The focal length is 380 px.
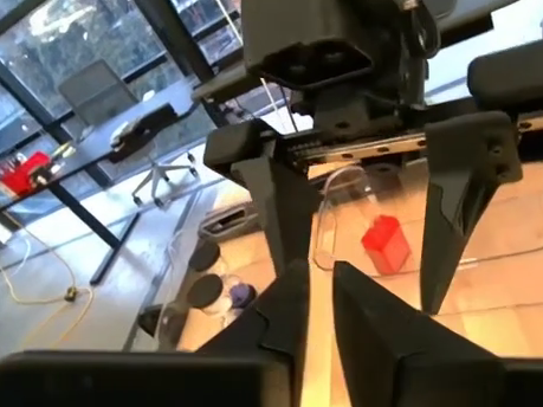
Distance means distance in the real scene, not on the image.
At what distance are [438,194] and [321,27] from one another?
0.080 metres

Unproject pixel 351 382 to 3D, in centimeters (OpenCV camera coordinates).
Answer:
(1.8, 4.0, 8.3)

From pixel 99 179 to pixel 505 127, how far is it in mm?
4359

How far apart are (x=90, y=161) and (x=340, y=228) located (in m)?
1.841

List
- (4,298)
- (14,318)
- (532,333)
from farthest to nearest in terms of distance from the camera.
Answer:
1. (4,298)
2. (14,318)
3. (532,333)

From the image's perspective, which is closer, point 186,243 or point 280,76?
point 280,76

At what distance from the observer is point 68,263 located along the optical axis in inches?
127.63

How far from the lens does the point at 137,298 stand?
7.747 feet

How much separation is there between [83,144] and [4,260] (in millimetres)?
2576

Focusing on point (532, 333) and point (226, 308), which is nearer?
point (532, 333)

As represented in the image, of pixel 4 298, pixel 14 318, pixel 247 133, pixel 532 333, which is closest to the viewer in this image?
pixel 247 133

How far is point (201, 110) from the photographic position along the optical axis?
334.1cm

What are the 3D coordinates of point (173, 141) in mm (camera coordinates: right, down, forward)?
(-897, -568, 3547)

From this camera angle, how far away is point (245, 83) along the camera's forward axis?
38.70 inches

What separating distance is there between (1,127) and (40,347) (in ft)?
8.012

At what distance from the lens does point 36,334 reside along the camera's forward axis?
2.631 m

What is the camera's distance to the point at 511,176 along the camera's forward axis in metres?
0.169

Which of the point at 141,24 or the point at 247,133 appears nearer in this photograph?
the point at 247,133

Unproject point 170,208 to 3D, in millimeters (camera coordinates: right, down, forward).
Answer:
(-802, 44, 3092)

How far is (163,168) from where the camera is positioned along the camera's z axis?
341.8 centimetres

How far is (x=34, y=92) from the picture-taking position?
355.5cm

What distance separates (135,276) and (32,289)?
1.260m

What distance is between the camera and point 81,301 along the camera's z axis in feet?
8.785
